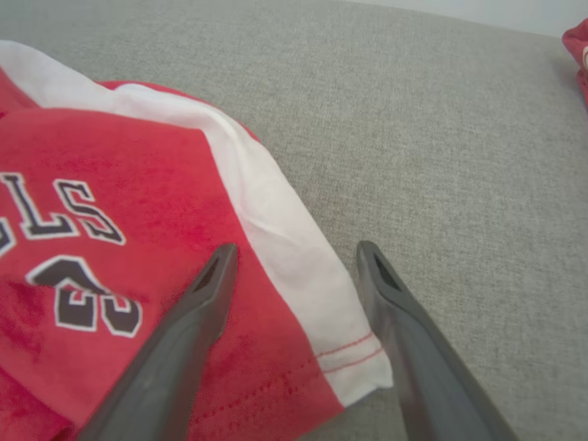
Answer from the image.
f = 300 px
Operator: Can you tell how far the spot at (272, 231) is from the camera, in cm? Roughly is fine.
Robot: 11
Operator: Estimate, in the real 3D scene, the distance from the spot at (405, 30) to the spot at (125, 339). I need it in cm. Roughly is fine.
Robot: 26
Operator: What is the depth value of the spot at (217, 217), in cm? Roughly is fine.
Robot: 11
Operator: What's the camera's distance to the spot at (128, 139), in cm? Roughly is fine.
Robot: 11
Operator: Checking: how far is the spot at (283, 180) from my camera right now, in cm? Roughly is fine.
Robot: 11
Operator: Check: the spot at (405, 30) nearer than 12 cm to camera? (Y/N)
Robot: N
